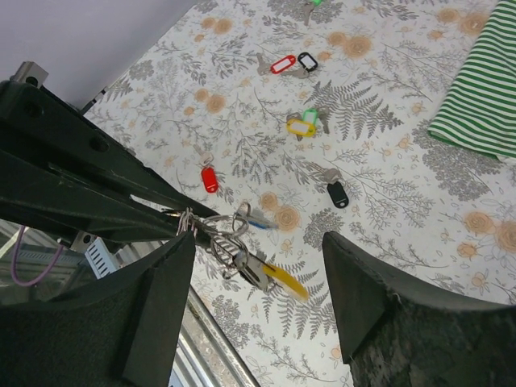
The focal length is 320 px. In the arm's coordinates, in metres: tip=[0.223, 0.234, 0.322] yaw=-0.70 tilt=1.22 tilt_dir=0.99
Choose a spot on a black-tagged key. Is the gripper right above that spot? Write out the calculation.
Black-tagged key: at (335, 189)
Going straight down, the gripper lands at: (335, 281)
Offset right in the picture ≈ 0.012 m
Offset up in the picture ≈ 0.127 m
Picture right, in the arm's axes = (cos(yaw), sin(yaw)) = (cos(-0.70), sin(-0.70)) = (0.765, -0.644)
Picture up, in the arm's axes = (-sin(yaw), cos(yaw)) = (0.644, 0.765)
Move = offset right × picture right + offset up × picture up = 0.012 × (0.765, -0.644) + 0.127 × (0.644, 0.765) = (0.091, 0.089) m
New position = tip + move = (0.223, 0.234) + (0.091, 0.089) = (0.314, 0.323) m
Distance to move = √(0.091² + 0.089²) = 0.127 m
Lined up (within 0.02 m)? 0.127 ≥ 0.02, so no
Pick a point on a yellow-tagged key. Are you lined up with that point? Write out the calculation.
Yellow-tagged key: at (301, 128)
Going straight down, the gripper lands at: (335, 281)
Offset right in the picture ≈ -0.033 m
Offset up in the picture ≈ 0.236 m
Picture right, in the arm's axes = (cos(yaw), sin(yaw)) = (cos(-0.70), sin(-0.70)) = (0.765, -0.644)
Picture up, in the arm's axes = (-sin(yaw), cos(yaw)) = (0.644, 0.765)
Move = offset right × picture right + offset up × picture up = -0.033 × (0.765, -0.644) + 0.236 × (0.644, 0.765) = (0.127, 0.202) m
New position = tip + move = (0.223, 0.234) + (0.127, 0.202) = (0.350, 0.436) m
Distance to move = √(0.127² + 0.202²) = 0.239 m
Lined up (within 0.02 m)? 0.239 ≥ 0.02, so no
